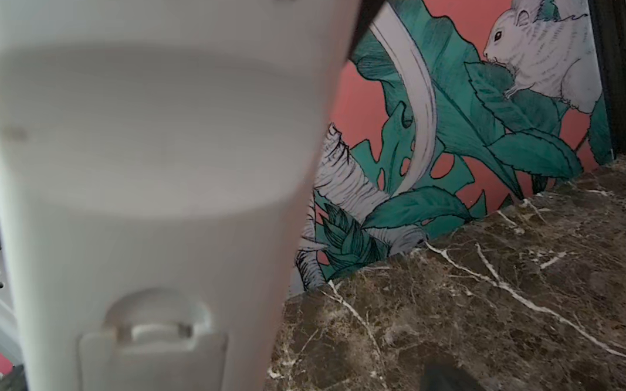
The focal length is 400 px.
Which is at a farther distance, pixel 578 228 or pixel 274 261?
pixel 578 228

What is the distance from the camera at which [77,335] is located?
5.8 cm

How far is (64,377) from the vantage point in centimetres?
6.2

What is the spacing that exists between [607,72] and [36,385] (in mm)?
852

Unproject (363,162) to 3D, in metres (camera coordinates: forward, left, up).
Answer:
(0.688, -0.076, 0.053)

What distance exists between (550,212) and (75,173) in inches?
28.03

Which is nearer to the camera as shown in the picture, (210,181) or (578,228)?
(210,181)

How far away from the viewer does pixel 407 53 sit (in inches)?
25.27

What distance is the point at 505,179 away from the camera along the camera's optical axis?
29.78 inches

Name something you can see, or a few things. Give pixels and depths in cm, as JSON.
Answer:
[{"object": "closed battery cover", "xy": [155, 380], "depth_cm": 6.6}]

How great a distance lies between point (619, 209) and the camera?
622 mm

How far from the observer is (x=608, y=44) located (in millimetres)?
699

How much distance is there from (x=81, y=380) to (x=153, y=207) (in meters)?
0.035

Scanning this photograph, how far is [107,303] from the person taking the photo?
57 millimetres

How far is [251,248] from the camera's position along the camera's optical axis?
0.060 meters

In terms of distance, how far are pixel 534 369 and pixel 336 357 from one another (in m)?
0.208

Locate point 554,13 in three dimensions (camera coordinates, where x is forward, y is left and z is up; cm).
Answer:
(68.1, -36.1, 26.9)

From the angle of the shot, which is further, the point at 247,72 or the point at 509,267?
the point at 509,267
